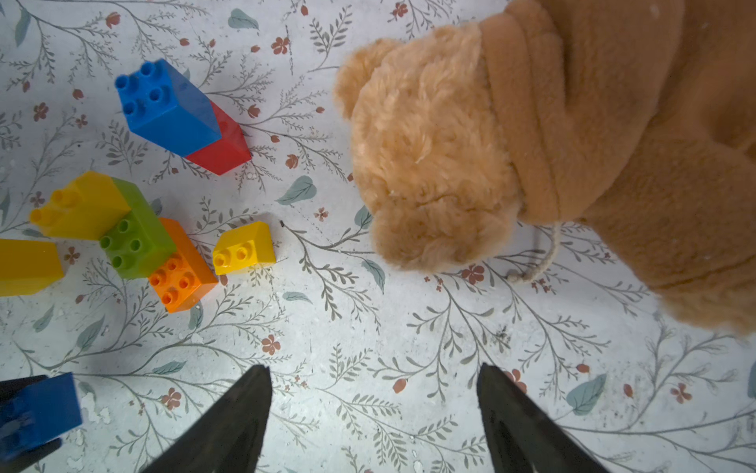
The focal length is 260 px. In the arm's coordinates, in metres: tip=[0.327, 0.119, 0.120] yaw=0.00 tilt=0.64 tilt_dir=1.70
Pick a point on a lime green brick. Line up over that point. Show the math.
Lime green brick: at (137, 243)
Going straight down, the gripper lands at: (389, 329)
Gap right in the picture ≈ -0.173 m
Gap up in the picture ≈ 0.056 m
Picture right, in the arm's axes = (cos(yaw), sin(yaw)) = (cos(0.00), sin(0.00)) = (1.000, 0.000)
Picture up, in the arm's axes = (-sin(yaw), cos(yaw)) = (0.000, 1.000)
Move = gap right * picture right + gap up * picture up = -0.173 * (1.000, 0.000) + 0.056 * (0.000, 1.000) = (-0.173, 0.056) m
New position = tip + move = (0.327, 0.119) + (-0.173, 0.056) = (0.154, 0.175) m
Length of the move = sqrt((-0.173)^2 + 0.056^2) = 0.182 m
Lined up before the move (within 0.02 m)? 0.182 >= 0.02, so no
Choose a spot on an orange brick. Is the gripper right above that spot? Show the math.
Orange brick: at (184, 278)
Going straight down, the gripper lands at: (389, 329)
Gap right in the picture ≈ -0.149 m
Gap up in the picture ≈ 0.034 m
Picture right, in the arm's axes = (cos(yaw), sin(yaw)) = (cos(0.00), sin(0.00)) = (1.000, 0.000)
Picture up, in the arm's axes = (-sin(yaw), cos(yaw)) = (0.000, 1.000)
Move = gap right * picture right + gap up * picture up = -0.149 * (1.000, 0.000) + 0.034 * (0.000, 1.000) = (-0.149, 0.034) m
New position = tip + move = (0.327, 0.119) + (-0.149, 0.034) = (0.178, 0.153) m
Length of the move = sqrt((-0.149)^2 + 0.034^2) = 0.153 m
Lined up (within 0.02 m)? 0.153 >= 0.02, so no
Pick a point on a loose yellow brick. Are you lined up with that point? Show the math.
Loose yellow brick: at (242, 248)
Going straight down, the gripper lands at: (389, 329)
Gap right in the picture ≈ -0.099 m
Gap up in the picture ≈ 0.053 m
Picture right, in the arm's axes = (cos(yaw), sin(yaw)) = (cos(0.00), sin(0.00)) = (1.000, 0.000)
Picture up, in the arm's axes = (-sin(yaw), cos(yaw)) = (0.000, 1.000)
Move = gap right * picture right + gap up * picture up = -0.099 * (1.000, 0.000) + 0.053 * (0.000, 1.000) = (-0.099, 0.053) m
New position = tip + move = (0.327, 0.119) + (-0.099, 0.053) = (0.228, 0.172) m
Length of the move = sqrt((-0.099)^2 + 0.053^2) = 0.112 m
Lined up (within 0.02 m)? 0.112 >= 0.02, so no
